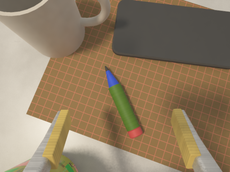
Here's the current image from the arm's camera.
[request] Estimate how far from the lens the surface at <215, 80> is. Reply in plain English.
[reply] The camera sees the surface at <215, 80> at a depth of 22.6 centimetres.
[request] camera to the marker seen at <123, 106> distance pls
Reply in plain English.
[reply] Along the camera's viewing axis, the marker seen at <123, 106> is 20.7 centimetres out.
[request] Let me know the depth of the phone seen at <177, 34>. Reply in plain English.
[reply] The depth of the phone seen at <177, 34> is 22.8 centimetres.
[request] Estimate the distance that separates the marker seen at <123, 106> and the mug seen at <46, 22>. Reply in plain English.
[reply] distance from the marker seen at <123, 106> to the mug seen at <46, 22> is roughly 11.6 centimetres
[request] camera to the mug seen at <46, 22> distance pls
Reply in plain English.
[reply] In camera coordinates, the mug seen at <46, 22> has a depth of 15.6 centimetres.
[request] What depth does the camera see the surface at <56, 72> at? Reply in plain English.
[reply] From the lens, the surface at <56, 72> is about 23.2 centimetres away.
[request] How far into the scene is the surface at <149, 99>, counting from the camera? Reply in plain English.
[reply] The surface at <149, 99> lies at roughly 22.4 centimetres from the camera.
